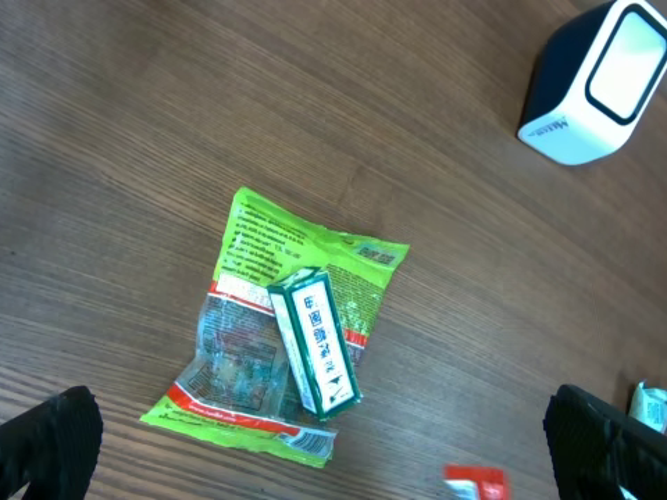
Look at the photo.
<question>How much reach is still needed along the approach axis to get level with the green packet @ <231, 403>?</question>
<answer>14.0 cm</answer>
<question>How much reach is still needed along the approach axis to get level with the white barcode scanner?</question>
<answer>33.6 cm</answer>
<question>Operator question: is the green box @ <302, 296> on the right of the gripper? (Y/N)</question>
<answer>N</answer>
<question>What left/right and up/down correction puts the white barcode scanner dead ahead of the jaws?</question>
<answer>right 23.5 cm / up 5.6 cm</answer>
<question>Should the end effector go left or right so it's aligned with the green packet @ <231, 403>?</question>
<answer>left</answer>
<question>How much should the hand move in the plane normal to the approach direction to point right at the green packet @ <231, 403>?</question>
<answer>left 5.9 cm / down 13.7 cm</answer>
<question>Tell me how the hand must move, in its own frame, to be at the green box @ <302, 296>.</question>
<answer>left 1.5 cm / down 7.8 cm / forward 17.2 cm</answer>
